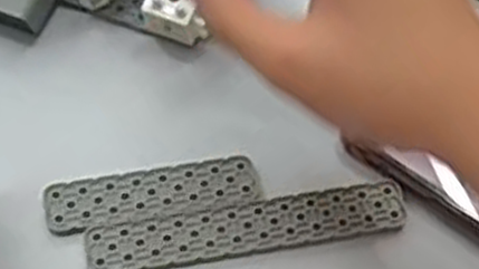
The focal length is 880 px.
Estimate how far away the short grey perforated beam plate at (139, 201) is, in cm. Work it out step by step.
Edges: (44, 211), (257, 171)
Physical span ~ 10.3 cm
Span in pixels = sqrt((257 - 44)**2 + (211 - 171)**2) = 217 px
Depth = focal length * physical span / span in pixels = 880 * 10.3 / 217 = 41.8 cm
